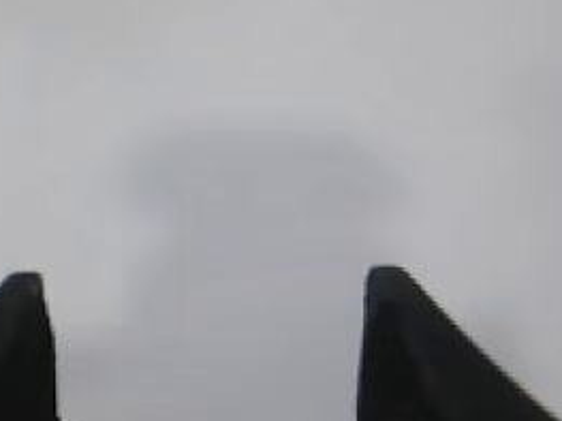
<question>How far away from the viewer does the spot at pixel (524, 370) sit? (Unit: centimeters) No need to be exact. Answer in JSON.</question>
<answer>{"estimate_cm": 39}</answer>
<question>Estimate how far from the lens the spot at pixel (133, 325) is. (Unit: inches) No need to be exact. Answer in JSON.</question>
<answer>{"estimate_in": 14}</answer>
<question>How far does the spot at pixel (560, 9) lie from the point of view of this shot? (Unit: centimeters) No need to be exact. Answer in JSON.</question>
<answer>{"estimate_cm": 48}</answer>
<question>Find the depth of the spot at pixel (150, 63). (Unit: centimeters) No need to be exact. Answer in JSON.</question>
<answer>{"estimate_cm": 43}</answer>
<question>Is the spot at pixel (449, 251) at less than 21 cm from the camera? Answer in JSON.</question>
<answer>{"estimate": false}</answer>
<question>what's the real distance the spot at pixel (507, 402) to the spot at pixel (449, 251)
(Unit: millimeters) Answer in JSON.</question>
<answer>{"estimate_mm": 318}</answer>
